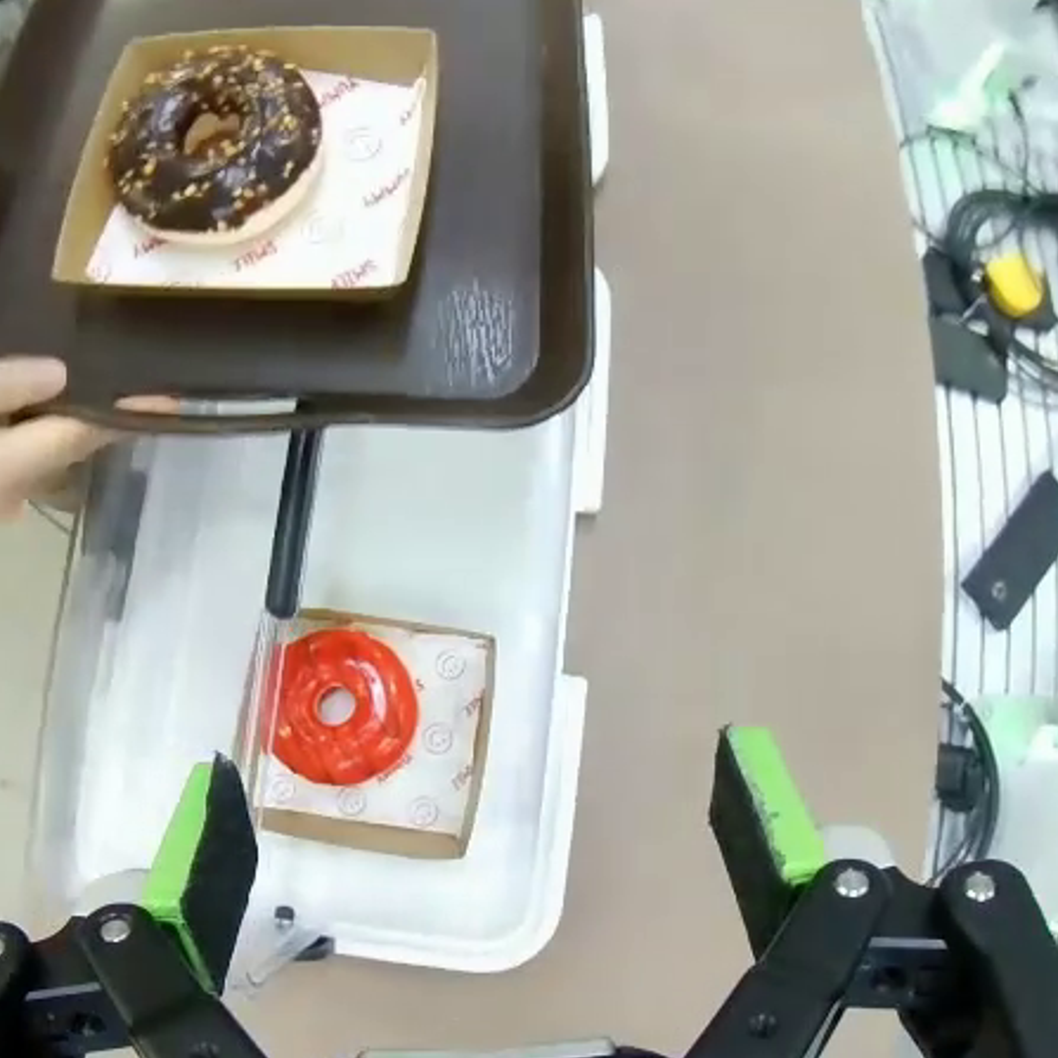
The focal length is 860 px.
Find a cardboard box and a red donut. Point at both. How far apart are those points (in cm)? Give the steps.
Cardboard box: at (389, 55), depth: about 33.3 cm
Red donut: at (346, 753), depth: about 47.4 cm
Gap in the image plane: about 33.4 cm
Depth gap = 47.4 - 33.3 = 14.1 cm
Distance = sqrt(gap in the image plane^2 + depth gap^2) = sqrt(33.4^2 + 14.1^2) = 36.3 cm
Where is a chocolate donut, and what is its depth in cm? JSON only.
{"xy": [195, 185], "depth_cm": 31.1}
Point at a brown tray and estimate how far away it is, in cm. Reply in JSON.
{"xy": [484, 339], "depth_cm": 33.1}
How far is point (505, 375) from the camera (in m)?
0.327
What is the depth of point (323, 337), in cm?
33.9
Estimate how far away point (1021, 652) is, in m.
0.602
